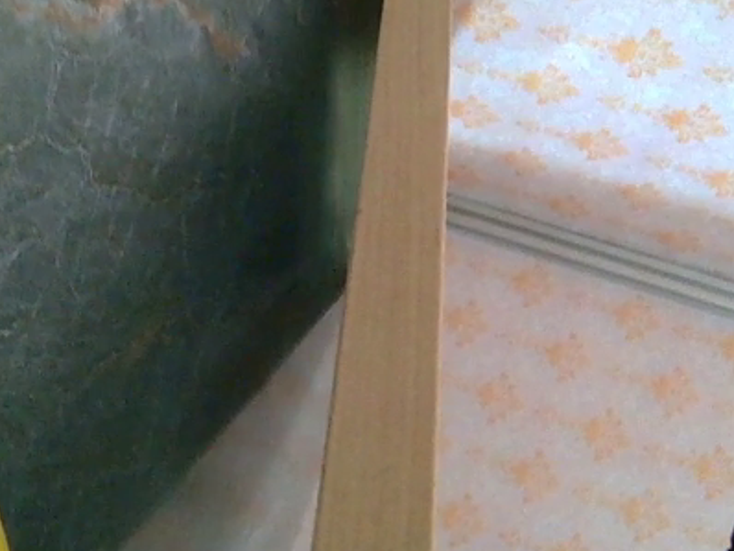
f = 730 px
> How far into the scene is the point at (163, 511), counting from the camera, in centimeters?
31.6 cm.
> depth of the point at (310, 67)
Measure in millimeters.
315 mm.
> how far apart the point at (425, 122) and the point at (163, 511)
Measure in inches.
8.2 in.
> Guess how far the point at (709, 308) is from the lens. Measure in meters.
0.832 m.
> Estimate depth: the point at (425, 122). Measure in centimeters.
22.0 cm.
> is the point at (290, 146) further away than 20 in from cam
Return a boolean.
False
